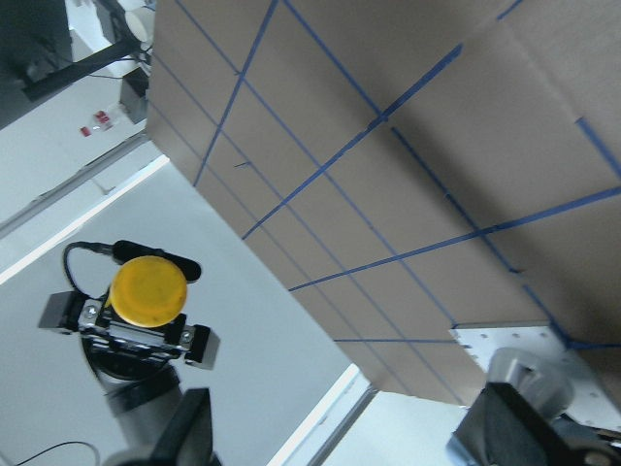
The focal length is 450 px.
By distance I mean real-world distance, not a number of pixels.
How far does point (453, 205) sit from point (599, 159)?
0.24m

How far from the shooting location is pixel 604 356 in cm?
69.9

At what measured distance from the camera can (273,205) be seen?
119.1 centimetres

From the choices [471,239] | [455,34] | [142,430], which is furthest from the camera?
[471,239]

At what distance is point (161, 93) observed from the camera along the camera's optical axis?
121.0 centimetres

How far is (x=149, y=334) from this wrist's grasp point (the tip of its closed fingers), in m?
0.23

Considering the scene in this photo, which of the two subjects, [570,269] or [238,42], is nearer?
[570,269]

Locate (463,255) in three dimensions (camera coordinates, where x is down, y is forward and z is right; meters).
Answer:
(0.039, 0.780, 0.260)

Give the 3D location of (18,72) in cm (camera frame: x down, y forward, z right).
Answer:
(-40.5, 113.0, -74.0)

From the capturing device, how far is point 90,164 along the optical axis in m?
1.43

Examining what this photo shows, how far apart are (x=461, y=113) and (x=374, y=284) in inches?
22.54

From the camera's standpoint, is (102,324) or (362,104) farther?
(362,104)

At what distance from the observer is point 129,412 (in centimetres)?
46.0

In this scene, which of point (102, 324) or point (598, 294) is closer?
point (102, 324)

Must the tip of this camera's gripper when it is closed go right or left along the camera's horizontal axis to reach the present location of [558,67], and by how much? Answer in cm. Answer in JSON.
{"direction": "right", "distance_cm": 24.4}

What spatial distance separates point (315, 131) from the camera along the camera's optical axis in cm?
84.2

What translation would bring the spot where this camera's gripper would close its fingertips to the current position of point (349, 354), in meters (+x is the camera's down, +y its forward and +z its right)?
(0.361, 1.391, 0.116)

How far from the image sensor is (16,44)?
3.473 ft

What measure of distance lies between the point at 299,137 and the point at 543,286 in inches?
20.02

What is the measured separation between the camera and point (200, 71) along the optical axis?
99.2 centimetres

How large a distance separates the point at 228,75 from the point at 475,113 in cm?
54.1

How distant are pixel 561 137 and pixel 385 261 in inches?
19.89

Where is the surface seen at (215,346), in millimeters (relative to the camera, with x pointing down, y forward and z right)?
(89, 356, -76)

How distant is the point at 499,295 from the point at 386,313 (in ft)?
1.28

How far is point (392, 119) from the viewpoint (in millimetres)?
684

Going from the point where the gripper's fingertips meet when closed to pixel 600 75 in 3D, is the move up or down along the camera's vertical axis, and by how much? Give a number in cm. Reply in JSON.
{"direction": "up", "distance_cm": 21.5}

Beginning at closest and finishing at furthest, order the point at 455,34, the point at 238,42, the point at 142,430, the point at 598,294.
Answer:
the point at 142,430
the point at 455,34
the point at 598,294
the point at 238,42
